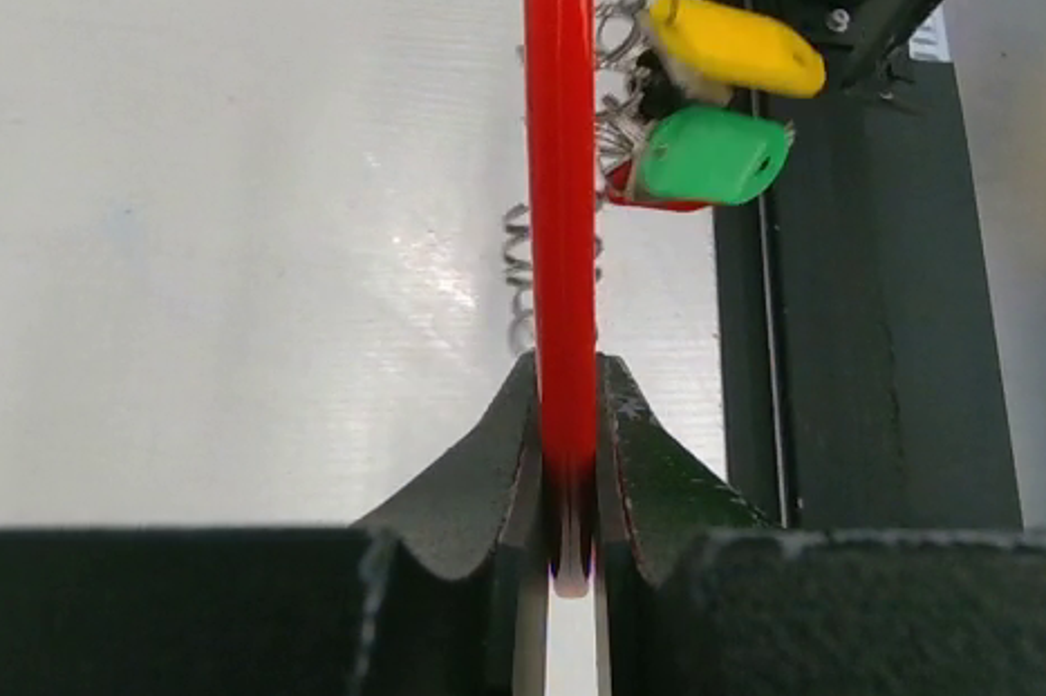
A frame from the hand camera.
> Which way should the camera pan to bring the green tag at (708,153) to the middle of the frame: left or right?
right
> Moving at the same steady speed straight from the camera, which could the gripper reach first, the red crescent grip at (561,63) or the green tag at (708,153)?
the red crescent grip
